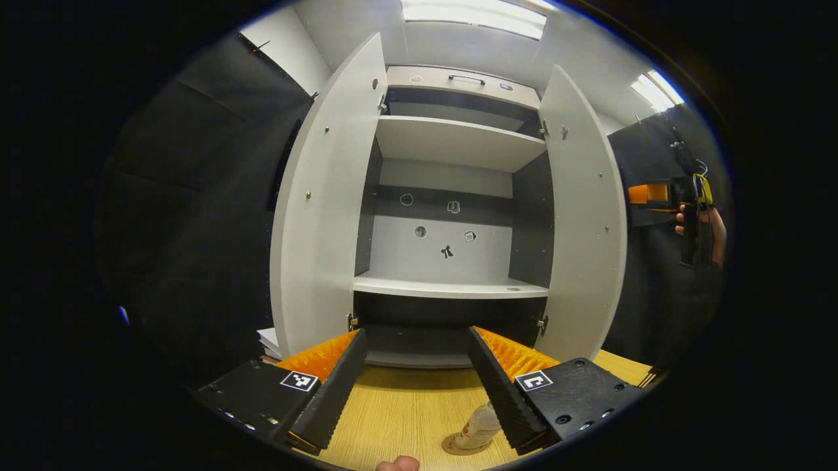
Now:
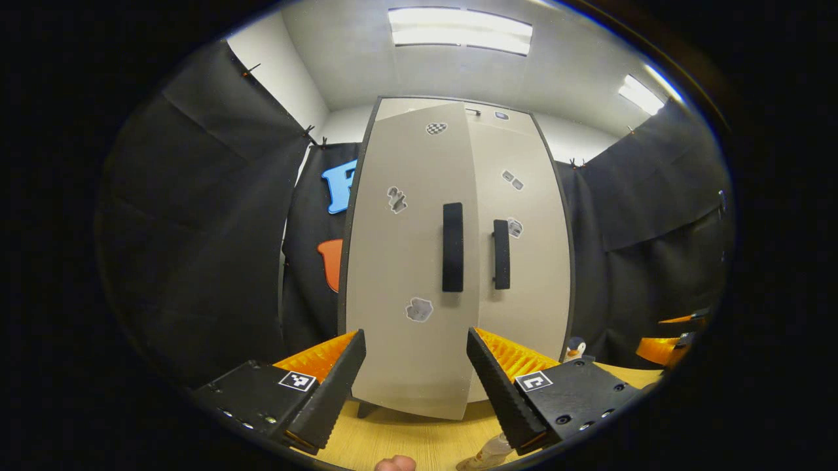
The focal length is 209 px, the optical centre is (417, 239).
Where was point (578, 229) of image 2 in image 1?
hidden
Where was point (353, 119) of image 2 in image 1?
hidden
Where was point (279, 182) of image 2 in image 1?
[282, 145]
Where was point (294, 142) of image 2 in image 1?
[300, 107]
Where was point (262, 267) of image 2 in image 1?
[261, 226]
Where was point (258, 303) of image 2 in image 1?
[257, 261]
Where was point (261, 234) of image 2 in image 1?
[262, 193]
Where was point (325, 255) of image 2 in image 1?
hidden
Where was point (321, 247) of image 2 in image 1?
hidden
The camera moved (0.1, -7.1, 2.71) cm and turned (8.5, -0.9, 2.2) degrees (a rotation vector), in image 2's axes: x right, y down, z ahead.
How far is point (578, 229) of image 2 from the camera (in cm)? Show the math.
Same point in image 1: hidden, so can't triangulate
Estimated depth: about 81.5 cm
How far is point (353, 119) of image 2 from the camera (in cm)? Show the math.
Same point in image 1: hidden, so can't triangulate
Estimated depth: about 168.2 cm
